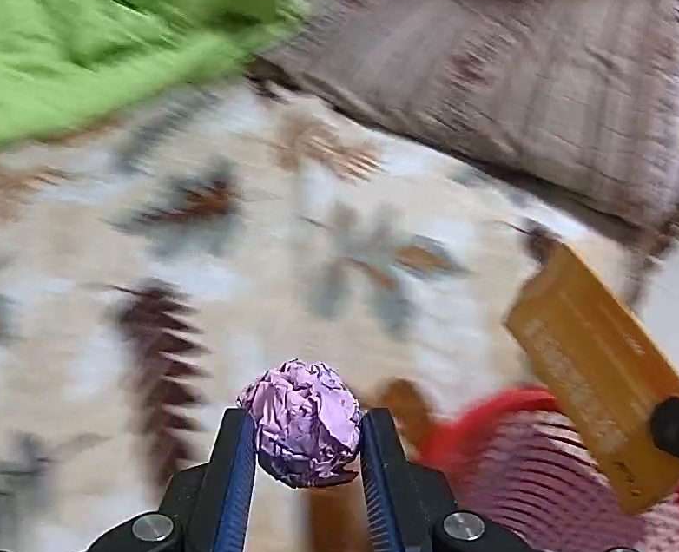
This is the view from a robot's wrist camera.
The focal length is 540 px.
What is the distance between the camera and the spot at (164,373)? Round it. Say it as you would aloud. thirty-one centimetres
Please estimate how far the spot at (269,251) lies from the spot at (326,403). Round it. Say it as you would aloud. thirty-two centimetres
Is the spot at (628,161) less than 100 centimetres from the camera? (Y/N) Y
